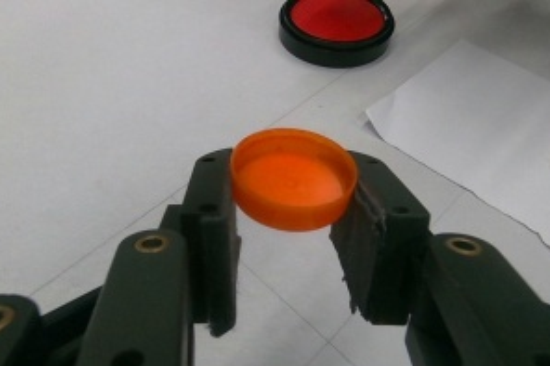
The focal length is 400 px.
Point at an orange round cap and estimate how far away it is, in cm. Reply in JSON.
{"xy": [292, 190], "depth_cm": 10.4}
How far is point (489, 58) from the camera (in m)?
0.241
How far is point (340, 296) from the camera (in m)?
0.157
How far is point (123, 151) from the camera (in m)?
0.197
